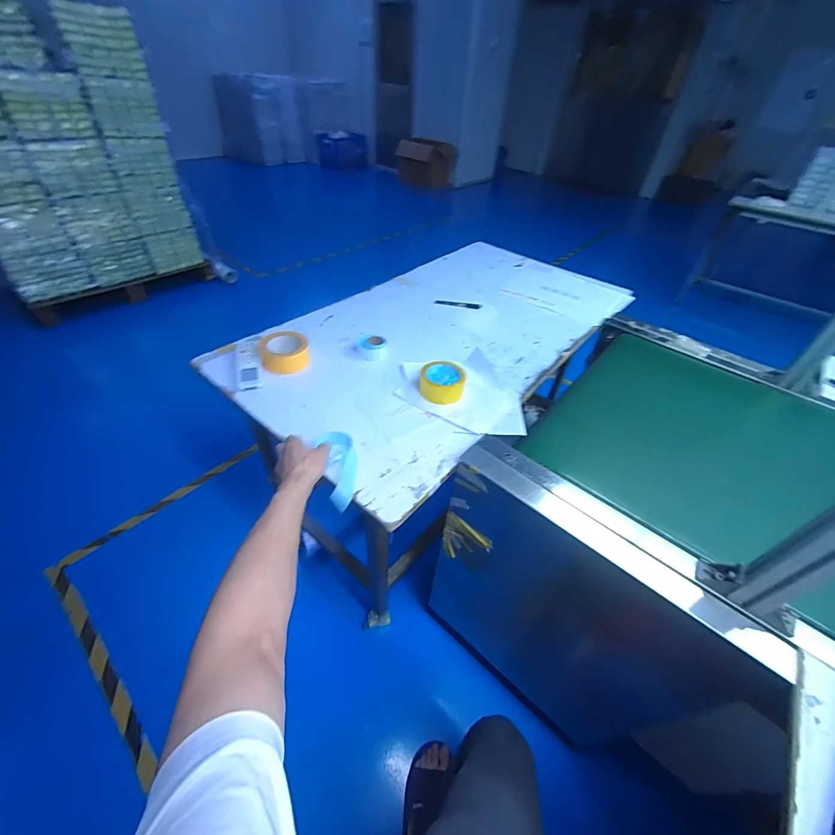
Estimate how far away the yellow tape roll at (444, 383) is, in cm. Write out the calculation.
Edges: (418, 383), (465, 383)
True size ≈ 10.2 cm
Apparent size = 465 - 418 = 47 px
Focal length ≈ 370 px
Distance = focal length · true size / apparent size = 370 · 10.2 / 47 = 80.3 cm
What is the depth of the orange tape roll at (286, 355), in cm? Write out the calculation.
Edges: (258, 353), (309, 353)
True size ≈ 11.8 cm
Apparent size = 309 - 258 = 51 px
Distance = focal length · true size / apparent size = 370 · 11.8 / 51 = 85.6 cm
